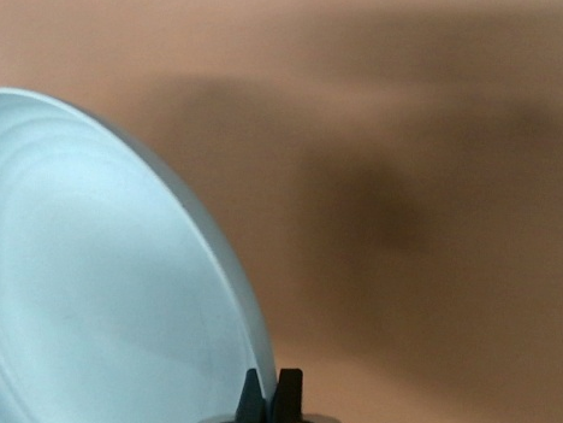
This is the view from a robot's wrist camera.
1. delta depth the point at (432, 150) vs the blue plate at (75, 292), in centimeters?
The point at (432, 150) is 4.5 cm farther back.
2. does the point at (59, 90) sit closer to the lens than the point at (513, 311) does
No.
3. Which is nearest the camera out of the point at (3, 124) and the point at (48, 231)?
The nearer one is the point at (3, 124).
